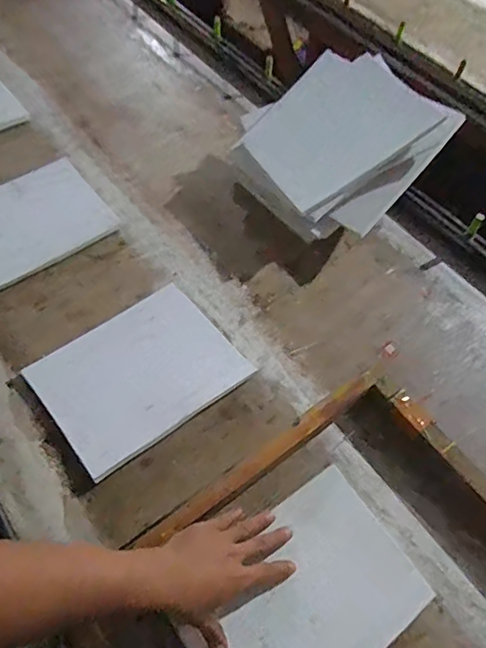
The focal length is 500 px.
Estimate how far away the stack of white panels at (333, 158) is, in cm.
85.0
